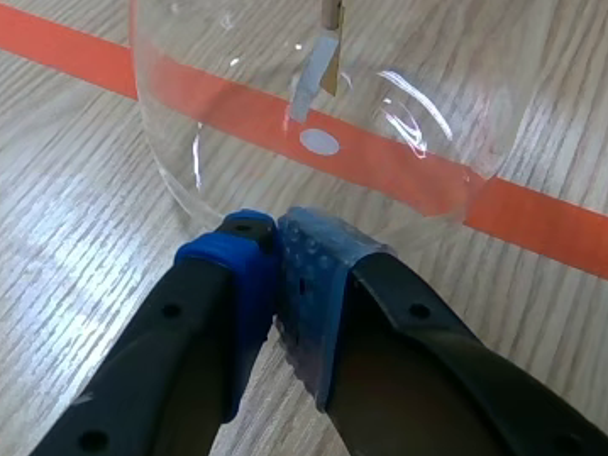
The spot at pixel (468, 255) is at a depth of 7.0 in.
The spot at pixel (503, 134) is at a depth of 7.9 in.
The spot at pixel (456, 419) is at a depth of 3.8 in.
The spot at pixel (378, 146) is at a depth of 7.7 in.
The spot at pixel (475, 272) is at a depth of 6.9 in.
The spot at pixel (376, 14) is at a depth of 9.1 in.
